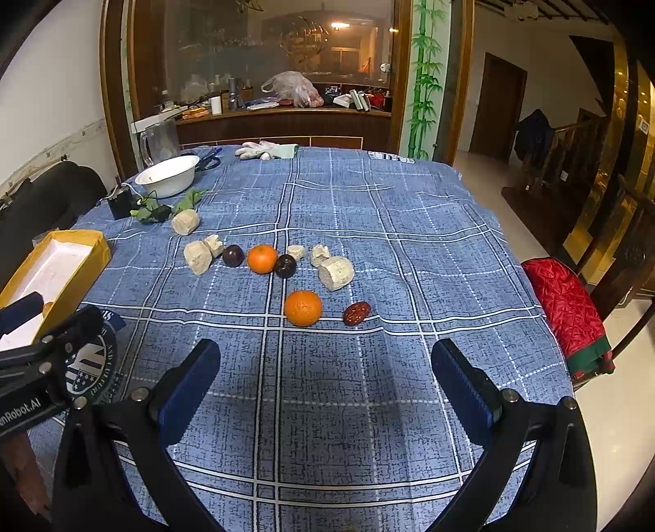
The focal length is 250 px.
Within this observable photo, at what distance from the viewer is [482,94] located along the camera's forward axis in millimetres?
2774

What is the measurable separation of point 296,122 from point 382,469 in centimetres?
99.5

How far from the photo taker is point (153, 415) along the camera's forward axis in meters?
0.054

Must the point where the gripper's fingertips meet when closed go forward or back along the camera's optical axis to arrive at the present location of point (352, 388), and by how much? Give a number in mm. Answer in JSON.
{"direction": "forward", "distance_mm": 62}

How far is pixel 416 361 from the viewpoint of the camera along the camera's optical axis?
0.683 ft

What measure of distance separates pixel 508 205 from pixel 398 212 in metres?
2.642

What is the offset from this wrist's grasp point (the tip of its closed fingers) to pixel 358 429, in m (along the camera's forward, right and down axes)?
(0.035, 0.025, 0.085)

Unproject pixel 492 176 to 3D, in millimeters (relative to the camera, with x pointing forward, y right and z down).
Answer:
(2750, 2326, -1296)

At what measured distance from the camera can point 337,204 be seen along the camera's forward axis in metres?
0.412

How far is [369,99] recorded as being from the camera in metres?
0.772

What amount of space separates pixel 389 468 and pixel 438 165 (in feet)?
2.146

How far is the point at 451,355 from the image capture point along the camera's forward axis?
0.086 m

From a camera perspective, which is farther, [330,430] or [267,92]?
[267,92]

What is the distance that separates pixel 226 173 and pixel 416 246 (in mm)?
425

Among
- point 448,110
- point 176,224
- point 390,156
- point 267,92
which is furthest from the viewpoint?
point 267,92

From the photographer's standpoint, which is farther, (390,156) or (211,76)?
(211,76)

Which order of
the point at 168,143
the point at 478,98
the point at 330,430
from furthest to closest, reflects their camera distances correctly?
the point at 478,98
the point at 168,143
the point at 330,430

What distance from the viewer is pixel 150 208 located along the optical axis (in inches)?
14.32

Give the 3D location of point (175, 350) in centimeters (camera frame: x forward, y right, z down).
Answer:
(20.7, -14.6, 7.8)

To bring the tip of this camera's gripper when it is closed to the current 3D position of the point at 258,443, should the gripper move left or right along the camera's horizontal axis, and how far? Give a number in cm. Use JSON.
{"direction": "left", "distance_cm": 5.0}

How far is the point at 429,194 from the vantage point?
444 mm

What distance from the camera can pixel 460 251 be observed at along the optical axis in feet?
1.068

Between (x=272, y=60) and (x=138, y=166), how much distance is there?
3.364 ft

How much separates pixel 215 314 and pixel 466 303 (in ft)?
0.906

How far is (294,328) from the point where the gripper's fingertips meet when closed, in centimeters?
11.1

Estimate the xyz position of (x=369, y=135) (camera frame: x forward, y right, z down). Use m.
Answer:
(0.871, 0.174, -0.522)

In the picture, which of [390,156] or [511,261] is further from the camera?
[390,156]
